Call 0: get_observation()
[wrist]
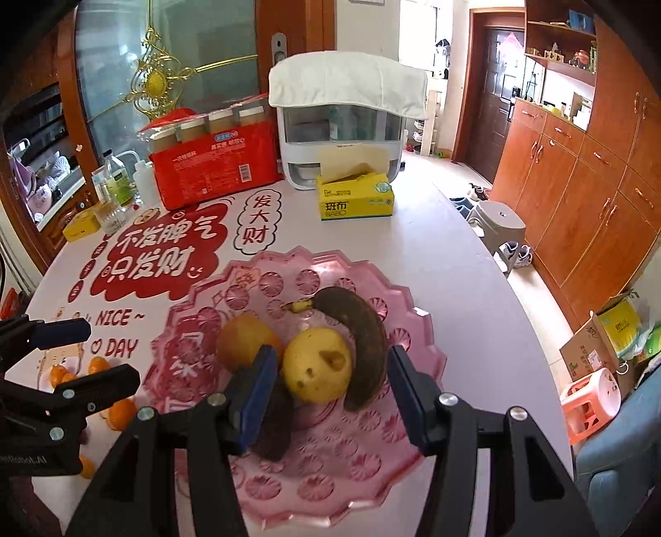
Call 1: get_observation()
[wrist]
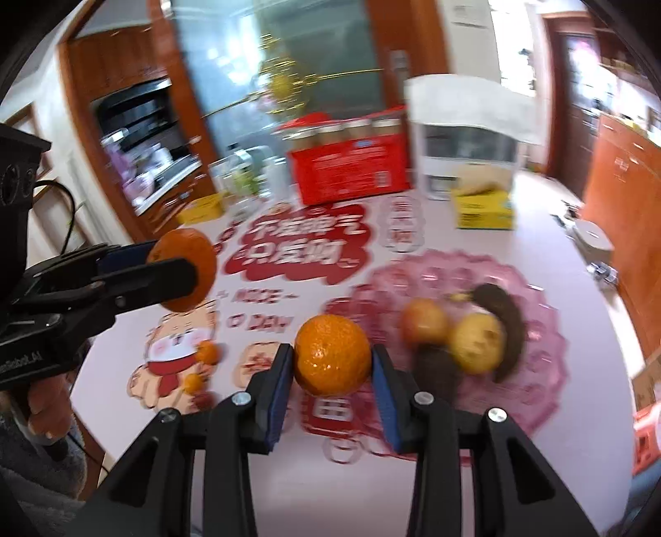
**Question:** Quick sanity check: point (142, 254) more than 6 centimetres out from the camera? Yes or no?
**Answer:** yes

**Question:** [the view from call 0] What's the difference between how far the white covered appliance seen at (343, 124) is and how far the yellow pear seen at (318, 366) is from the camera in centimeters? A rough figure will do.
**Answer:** Behind the yellow pear seen at (318, 366), at a greater camera distance, sits the white covered appliance seen at (343, 124), by 21 centimetres.

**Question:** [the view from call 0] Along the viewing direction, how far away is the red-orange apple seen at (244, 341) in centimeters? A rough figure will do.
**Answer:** Seen from the camera, the red-orange apple seen at (244, 341) lies at a depth of 21 centimetres.

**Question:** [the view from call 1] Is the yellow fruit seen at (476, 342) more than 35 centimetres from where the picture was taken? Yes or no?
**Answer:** no

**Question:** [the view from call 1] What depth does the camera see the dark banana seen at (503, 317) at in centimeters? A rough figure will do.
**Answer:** Along the camera's viewing axis, the dark banana seen at (503, 317) is 25 centimetres out.

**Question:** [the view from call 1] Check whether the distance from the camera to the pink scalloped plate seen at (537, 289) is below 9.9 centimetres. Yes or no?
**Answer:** no

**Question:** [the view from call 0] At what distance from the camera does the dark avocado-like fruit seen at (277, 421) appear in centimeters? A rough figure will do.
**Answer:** The scene depth at the dark avocado-like fruit seen at (277, 421) is 18 centimetres.

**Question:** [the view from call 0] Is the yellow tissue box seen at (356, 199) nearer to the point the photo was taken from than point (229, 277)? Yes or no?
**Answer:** no

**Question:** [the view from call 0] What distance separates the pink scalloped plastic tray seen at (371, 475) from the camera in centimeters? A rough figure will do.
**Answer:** The distance from the camera to the pink scalloped plastic tray seen at (371, 475) is 15 centimetres.

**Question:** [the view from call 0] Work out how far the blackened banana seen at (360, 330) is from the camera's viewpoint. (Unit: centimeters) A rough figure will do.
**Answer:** The image puts the blackened banana seen at (360, 330) at a depth of 23 centimetres.

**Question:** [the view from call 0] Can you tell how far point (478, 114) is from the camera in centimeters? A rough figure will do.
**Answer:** The distance from the camera to point (478, 114) comes out to 210 centimetres.

